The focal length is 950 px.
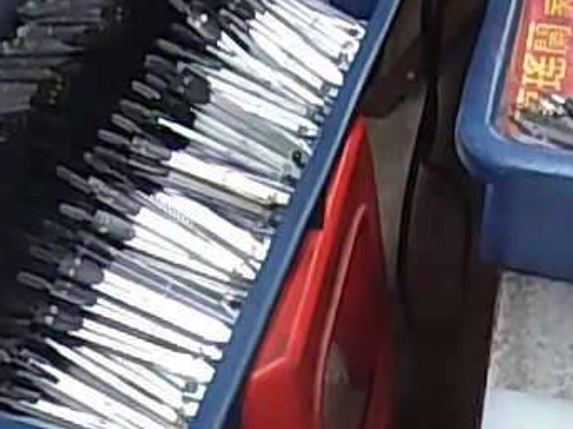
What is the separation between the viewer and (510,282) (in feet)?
1.184

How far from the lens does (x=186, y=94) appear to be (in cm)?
55.4

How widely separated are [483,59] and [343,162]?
0.899 feet

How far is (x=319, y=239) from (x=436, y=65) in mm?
641

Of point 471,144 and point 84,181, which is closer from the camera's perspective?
point 471,144

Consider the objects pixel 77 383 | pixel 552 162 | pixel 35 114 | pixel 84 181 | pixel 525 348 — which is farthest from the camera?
pixel 35 114

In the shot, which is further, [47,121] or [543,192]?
[47,121]

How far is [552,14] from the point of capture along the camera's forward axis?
0.464 m

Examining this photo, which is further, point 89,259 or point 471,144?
point 89,259

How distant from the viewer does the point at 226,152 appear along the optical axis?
555 mm

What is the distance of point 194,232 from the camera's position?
0.531 meters

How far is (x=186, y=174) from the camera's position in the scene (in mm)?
542

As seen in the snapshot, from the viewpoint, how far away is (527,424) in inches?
12.36

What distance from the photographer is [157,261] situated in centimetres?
51.5

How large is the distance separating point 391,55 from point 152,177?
0.724m

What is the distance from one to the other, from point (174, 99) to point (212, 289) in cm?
11.4

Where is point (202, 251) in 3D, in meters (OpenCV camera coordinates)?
(-0.045, 0.020, 0.527)

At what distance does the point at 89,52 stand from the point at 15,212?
13.3 centimetres

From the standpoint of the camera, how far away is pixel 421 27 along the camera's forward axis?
1089 mm

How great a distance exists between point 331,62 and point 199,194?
0.145 metres

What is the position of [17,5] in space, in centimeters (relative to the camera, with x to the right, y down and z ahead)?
(-18.5, -14.5, 67.9)

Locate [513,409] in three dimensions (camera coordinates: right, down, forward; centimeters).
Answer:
(7.7, 6.6, 31.8)

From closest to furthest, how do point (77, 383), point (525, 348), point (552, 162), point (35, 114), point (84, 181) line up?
point (552, 162), point (525, 348), point (77, 383), point (84, 181), point (35, 114)
